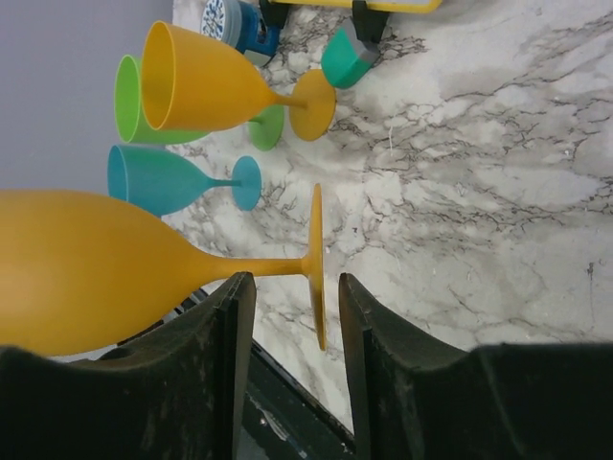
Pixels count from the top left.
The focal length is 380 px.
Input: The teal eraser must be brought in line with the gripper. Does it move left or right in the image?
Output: Left.
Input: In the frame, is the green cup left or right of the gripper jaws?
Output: Left.
